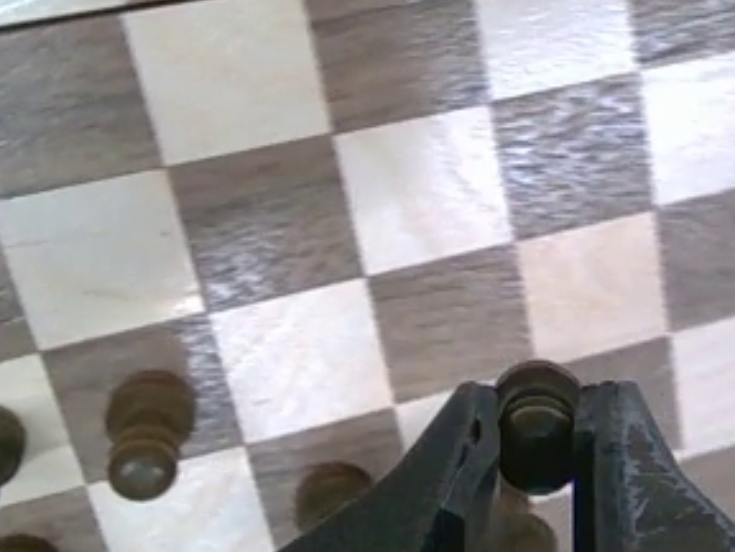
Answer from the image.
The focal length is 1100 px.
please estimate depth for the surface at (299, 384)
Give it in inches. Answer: about 9 in
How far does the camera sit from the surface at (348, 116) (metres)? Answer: about 0.21 m
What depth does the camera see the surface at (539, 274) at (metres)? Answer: about 0.23 m
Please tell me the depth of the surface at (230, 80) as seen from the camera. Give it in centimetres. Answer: about 21 cm
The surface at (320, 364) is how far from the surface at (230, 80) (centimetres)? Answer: about 6 cm
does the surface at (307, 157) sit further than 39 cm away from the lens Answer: no
